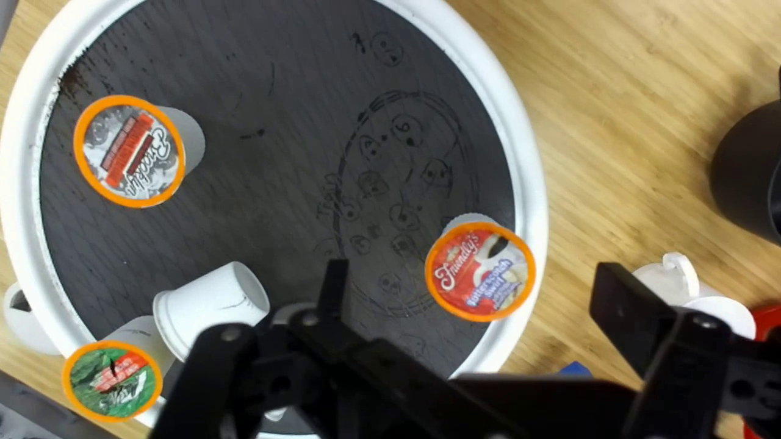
Width across the butterscotch cup, please. [centimetres] Tell me briefly.
Answer: 5 centimetres
Give me the range from the camera to the butterscotch cup. [centimetres] Tell me briefly.
Answer: 21 centimetres or so.
